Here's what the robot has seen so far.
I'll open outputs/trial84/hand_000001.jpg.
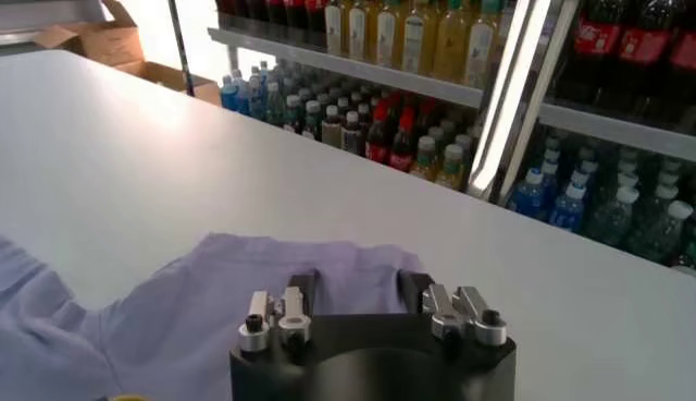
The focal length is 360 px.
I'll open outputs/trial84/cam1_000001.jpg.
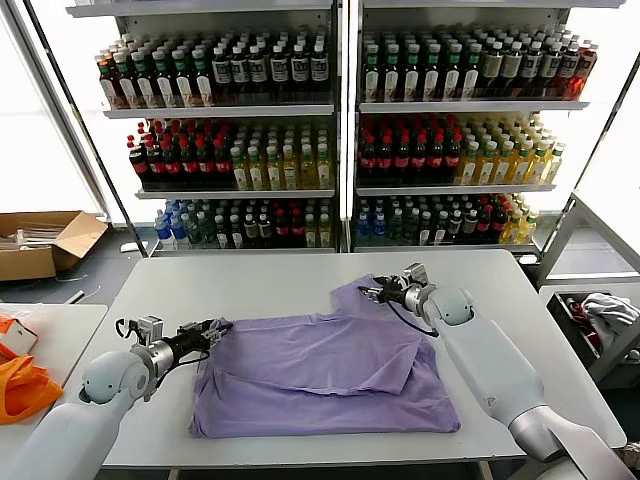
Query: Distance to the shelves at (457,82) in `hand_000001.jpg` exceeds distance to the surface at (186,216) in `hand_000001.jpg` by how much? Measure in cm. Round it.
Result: 48 cm
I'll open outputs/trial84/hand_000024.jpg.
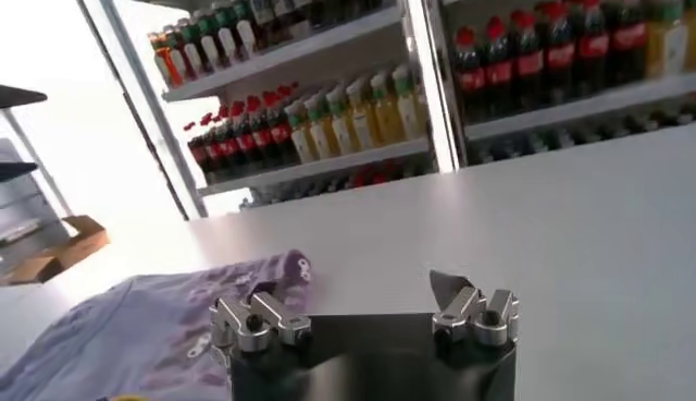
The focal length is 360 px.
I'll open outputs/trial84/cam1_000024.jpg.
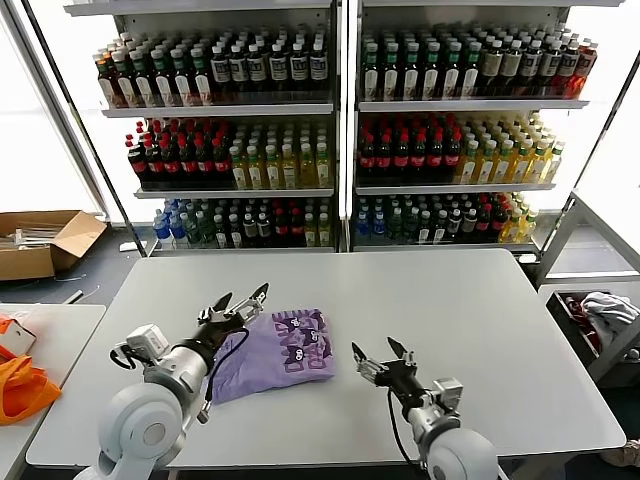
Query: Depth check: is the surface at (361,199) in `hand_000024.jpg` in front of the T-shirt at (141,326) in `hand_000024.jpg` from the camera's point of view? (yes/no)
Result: No
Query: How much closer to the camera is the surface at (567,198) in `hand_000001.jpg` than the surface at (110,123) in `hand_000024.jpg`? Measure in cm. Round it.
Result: 140 cm
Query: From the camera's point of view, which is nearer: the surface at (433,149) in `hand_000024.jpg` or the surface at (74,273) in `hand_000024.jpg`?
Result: The surface at (74,273) in `hand_000024.jpg`
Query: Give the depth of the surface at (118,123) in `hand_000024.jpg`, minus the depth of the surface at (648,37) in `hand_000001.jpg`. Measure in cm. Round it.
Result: 155 cm
